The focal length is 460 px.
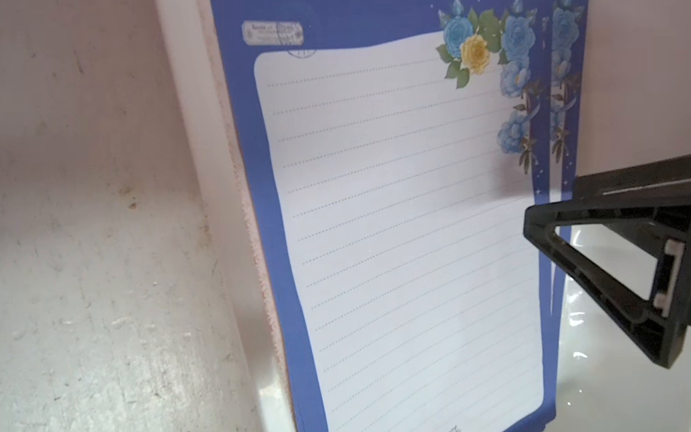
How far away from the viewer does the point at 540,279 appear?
10.70 inches

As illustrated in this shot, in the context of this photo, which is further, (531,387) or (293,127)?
(531,387)

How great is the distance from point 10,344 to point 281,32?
0.136 metres

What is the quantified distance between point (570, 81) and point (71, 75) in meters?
0.247

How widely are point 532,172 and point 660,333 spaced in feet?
0.342

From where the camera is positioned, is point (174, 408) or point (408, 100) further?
point (408, 100)

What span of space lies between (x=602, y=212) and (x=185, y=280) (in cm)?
17.4

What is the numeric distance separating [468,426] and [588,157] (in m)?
0.167

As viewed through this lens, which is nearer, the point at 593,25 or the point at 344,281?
the point at 344,281

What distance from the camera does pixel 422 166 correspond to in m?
0.216

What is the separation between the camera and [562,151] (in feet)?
0.877

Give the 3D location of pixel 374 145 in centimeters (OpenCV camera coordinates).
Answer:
(1.3, -2.9, 20.1)

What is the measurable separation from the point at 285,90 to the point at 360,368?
12.2cm

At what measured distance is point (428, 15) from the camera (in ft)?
0.679

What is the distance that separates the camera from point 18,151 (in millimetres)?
141

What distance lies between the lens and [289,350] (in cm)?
19.2

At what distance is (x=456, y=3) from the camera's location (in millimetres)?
214

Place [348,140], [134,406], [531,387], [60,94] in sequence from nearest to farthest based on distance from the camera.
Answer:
[60,94] < [134,406] < [348,140] < [531,387]

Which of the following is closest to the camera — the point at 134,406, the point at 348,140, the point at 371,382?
the point at 134,406

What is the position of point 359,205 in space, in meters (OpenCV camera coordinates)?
(0.006, -0.004, 0.201)

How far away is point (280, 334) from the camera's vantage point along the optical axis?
0.625ft

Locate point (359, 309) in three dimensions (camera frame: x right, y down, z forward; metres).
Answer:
(0.007, 0.040, 0.208)

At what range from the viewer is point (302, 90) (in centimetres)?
18.3
